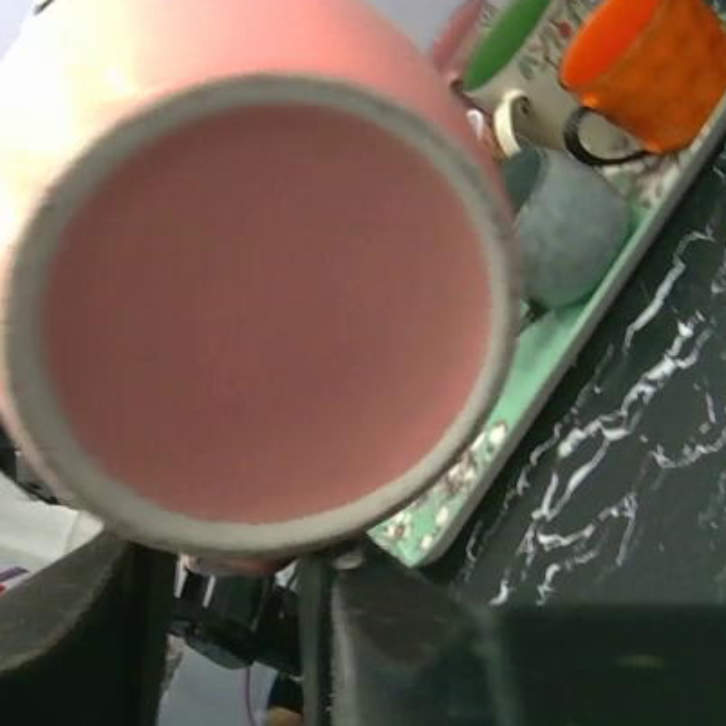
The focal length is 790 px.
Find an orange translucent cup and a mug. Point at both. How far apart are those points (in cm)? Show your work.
Orange translucent cup: at (654, 60), depth ~ 47.5 cm
Mug: at (569, 204), depth ~ 48.5 cm
Difference across the image ~ 9.9 cm
Depth difference = 48.5 - 47.5 = 1.0 cm
Straight-line distance = sqrt(difference across the image**2 + depth difference**2) = sqrt(9.9**2 + 1.0**2) = 10.0 cm
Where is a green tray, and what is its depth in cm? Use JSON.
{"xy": [416, 535], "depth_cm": 58.9}
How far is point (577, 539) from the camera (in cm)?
44.9
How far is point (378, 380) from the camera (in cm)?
9.1
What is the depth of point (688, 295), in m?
0.461
